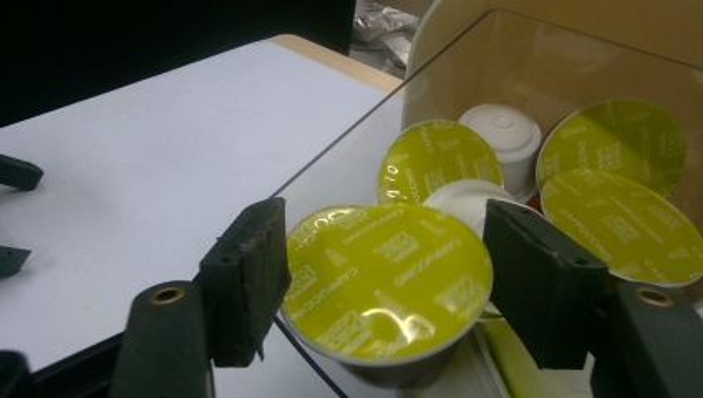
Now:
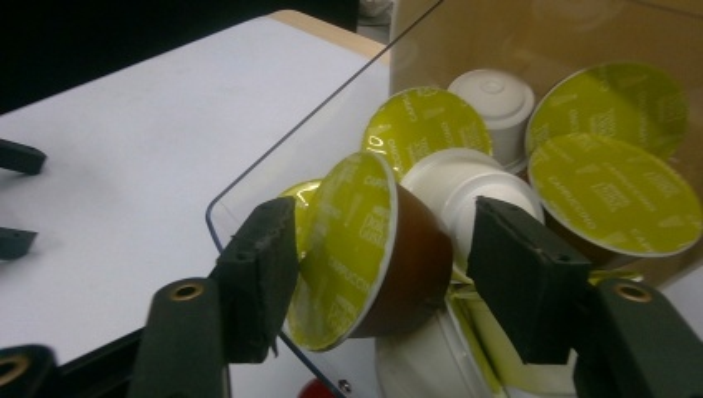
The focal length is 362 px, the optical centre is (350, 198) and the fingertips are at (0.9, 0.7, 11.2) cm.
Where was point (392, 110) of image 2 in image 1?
[409, 141]
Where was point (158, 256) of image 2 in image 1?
[155, 277]
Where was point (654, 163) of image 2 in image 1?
[654, 197]
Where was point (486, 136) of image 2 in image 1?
[498, 169]
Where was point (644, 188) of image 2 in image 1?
[650, 221]
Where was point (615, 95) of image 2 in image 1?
[621, 129]
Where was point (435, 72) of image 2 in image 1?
[445, 104]
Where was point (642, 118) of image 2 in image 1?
[645, 152]
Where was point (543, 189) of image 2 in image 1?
[557, 221]
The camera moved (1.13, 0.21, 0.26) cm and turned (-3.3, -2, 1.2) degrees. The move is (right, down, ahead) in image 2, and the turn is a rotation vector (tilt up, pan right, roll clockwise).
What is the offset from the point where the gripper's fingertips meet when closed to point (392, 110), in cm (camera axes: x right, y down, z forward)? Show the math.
Same point in image 1: (409, 141)
Lens distortion: small
Without the rotation = (409, 141) rotated by (3.3, 2, -1.2) degrees = (421, 118)
Disparity in x = 421 − 392 = 29 px
Pixels from centre = 421 − 350 = 71 px
Depth = (focal length × move right − pixels from centre × move ahead) ÷ disparity = (362 × 1.13 − 71 × 0.26) ÷ 29 = (409.06 − 18.46) ÷ 29 = 390.6 ÷ 29 = 13.5 cm
Right of the camera = (x − centre x) × depth ÷ focal length = (392 − 350) × 13.5 ÷ 362 = 1.6 cm
Down from the camera = (y − centre y) × depth ÷ focal length = (110 − 198) × 13.5 ÷ 362 = -3.3 cm
Offset = (right, down, depth) − fingertips = (1.6, -3.3, 13.5) − (0.9, 0.7, 11.2) = (0.7, -4.0, 2.3) cm
Between the fingers? no
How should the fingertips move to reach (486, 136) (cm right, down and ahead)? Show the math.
Same point in image 1: (498, 169)
Lens distortion: small
Without the rotation = (498, 169) rotated by (3.3, 2, -1.2) degrees = (513, 144)
Disparity in x = 513 − 486 = 27 px
Pixels from centre = 513 − 350 = 163 px
Depth = (focal length × move right − pixels from centre × move ahead) ÷ disparity = (362 × 1.13 − 163 × 0.26) ÷ 27 = (409.06 − 42.38) ÷ 27 = 366.68 ÷ 27 = 13.6 cm
Right of the camera = (x − centre x) × depth ÷ focal length = (486 − 350) × 13.6 ÷ 362 = 5.1 cm
Down from the camera = (y − centre y) × depth ÷ focal length = (136 − 198) × 13.6 ÷ 362 = -2.3 cm
Offset = (right, down, depth) − fingertips = (5.1, -2.3, 13.6) − (0.9, 0.7, 11.2) = (4.2, -3.0, 2.4) cm
Between the fingers? no
